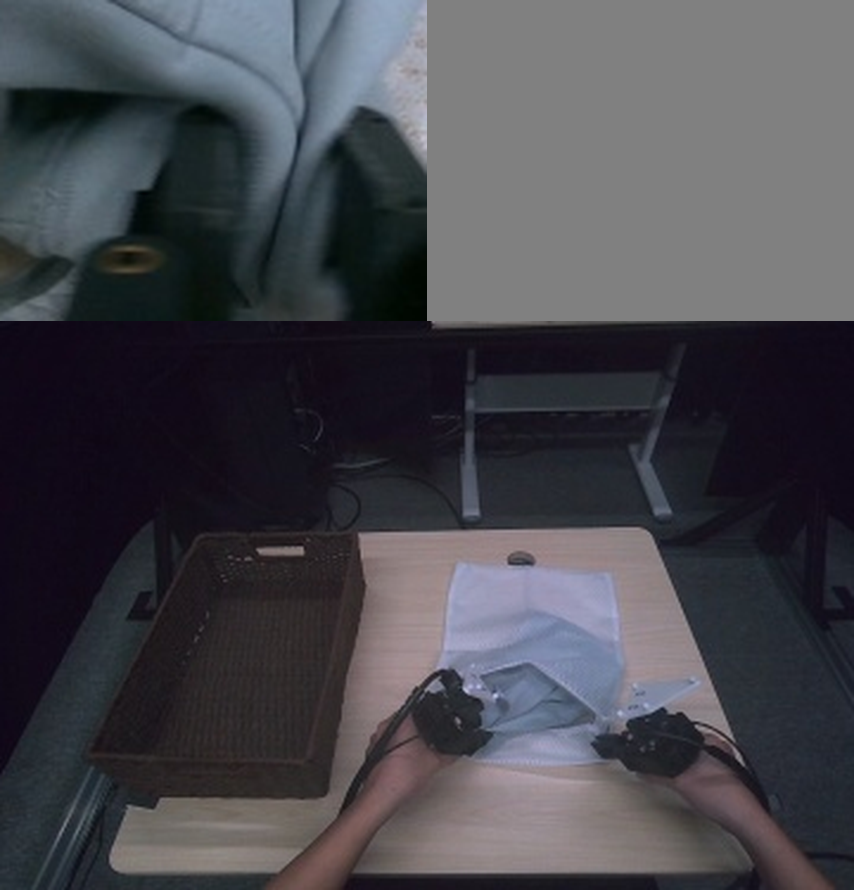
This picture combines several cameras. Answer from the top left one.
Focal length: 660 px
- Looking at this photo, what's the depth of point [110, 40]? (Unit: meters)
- It's about 0.084m away.
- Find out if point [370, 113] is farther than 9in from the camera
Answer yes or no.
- No.
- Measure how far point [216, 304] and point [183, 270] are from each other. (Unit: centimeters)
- I'd say 0.6cm.
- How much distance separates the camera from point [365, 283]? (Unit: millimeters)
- Estimated at 77mm.
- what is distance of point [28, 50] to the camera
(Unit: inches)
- Close to 3.3in.
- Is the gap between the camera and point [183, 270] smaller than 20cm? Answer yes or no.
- Yes.
